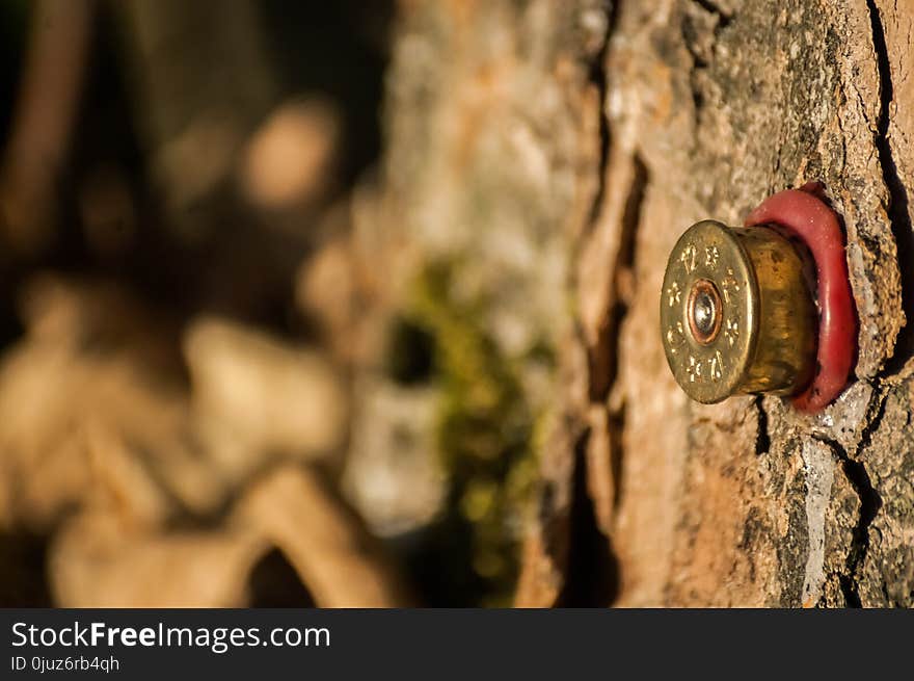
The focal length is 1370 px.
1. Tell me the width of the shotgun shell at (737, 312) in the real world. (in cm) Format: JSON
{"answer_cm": 2}
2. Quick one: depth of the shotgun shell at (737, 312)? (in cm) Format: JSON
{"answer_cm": 17}
